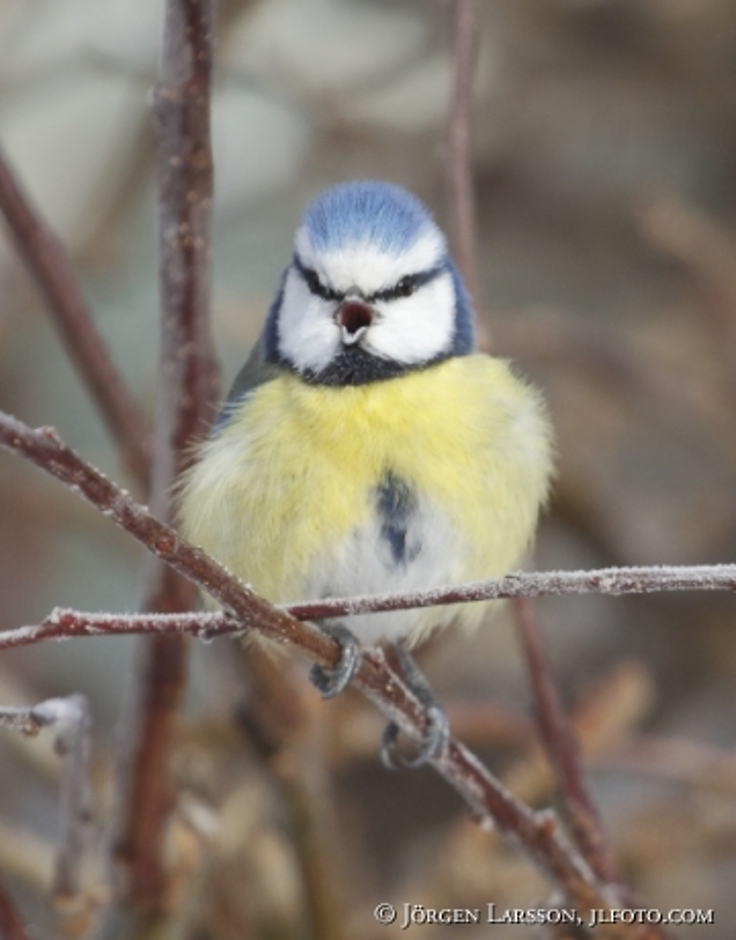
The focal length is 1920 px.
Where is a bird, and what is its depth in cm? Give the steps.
Location: (373, 438)
Edges: (369, 180), (389, 765)
Span in pixels = √((389 − 369)² + (765 − 180)²) = 585 px
Actual span ≈ 7.8 cm
Distance = focal length × actual span ÷ span in pixels = 1920 × 7.8 ÷ 585 = 25.6 cm
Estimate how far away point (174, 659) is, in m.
0.246
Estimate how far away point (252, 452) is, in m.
0.254
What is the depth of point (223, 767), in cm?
29.6
